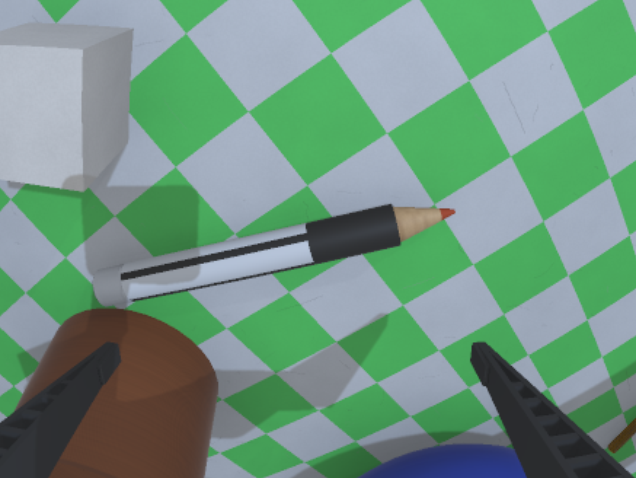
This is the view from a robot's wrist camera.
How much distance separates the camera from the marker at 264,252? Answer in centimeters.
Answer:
About 17.4 cm
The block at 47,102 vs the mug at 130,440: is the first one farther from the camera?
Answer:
Nope
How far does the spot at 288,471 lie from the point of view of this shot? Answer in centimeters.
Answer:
About 26.8 cm
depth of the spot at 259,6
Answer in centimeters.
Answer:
About 14.4 cm
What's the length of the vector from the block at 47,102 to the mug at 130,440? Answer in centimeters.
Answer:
About 11.2 cm
